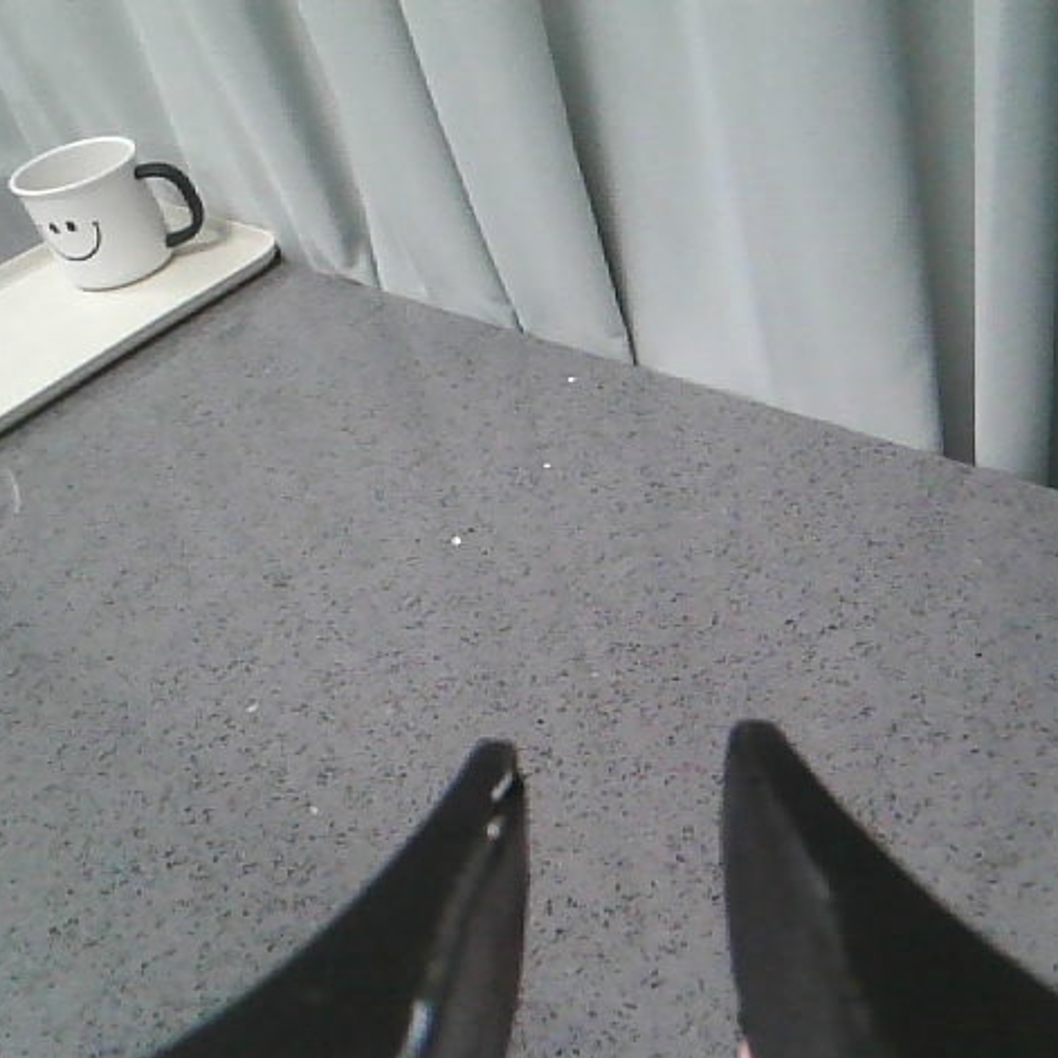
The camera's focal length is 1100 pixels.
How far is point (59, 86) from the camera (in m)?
0.911
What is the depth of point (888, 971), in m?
0.070
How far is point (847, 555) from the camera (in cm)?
51.7
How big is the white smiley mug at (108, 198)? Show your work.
Actual size ≈ 12.2 cm
Edges: (72, 143), (155, 269)
Size in pixels = √((155 − 72)² + (269 − 143)²) = 151 px
